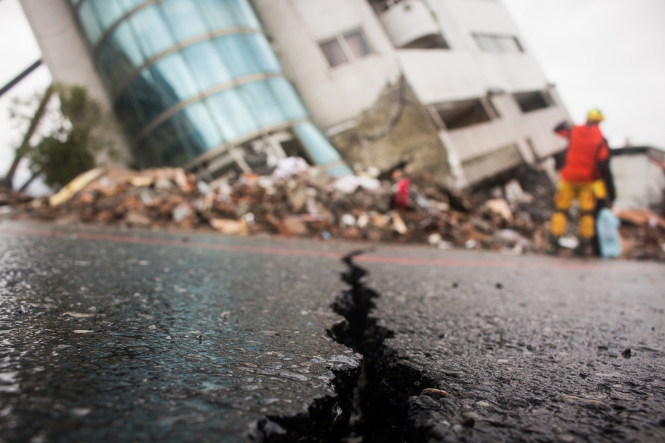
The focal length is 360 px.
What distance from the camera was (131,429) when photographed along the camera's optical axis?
392 millimetres

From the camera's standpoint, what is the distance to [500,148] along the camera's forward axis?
11.3 m

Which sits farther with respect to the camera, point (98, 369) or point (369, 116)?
point (369, 116)

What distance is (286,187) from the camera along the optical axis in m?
5.68

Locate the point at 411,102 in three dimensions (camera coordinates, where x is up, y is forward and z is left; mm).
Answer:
(3263, 9906, -2184)

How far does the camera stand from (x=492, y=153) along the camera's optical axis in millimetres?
11008

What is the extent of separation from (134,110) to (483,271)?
10.9 metres

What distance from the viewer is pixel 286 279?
5.09 ft

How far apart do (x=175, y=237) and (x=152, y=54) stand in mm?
8175

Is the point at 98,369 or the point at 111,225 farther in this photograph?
the point at 111,225

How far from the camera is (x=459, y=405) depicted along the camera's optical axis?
58 cm

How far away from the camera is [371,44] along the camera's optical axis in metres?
10.3

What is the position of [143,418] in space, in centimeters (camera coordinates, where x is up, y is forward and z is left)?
(-23, 42, 22)

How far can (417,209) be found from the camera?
5.60 m

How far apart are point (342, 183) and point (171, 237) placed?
3359 mm

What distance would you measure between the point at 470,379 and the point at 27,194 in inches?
364

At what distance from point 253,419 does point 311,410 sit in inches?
4.4

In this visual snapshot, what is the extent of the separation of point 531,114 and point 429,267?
528 inches

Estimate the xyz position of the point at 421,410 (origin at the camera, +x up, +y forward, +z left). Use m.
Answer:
(-0.31, 0.58, -0.15)

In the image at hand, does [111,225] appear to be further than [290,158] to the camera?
No

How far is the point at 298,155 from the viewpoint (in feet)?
31.4

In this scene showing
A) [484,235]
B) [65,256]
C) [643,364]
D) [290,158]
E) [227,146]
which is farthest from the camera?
[227,146]

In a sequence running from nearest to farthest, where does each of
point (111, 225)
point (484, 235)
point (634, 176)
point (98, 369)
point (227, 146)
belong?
point (98, 369)
point (111, 225)
point (484, 235)
point (227, 146)
point (634, 176)
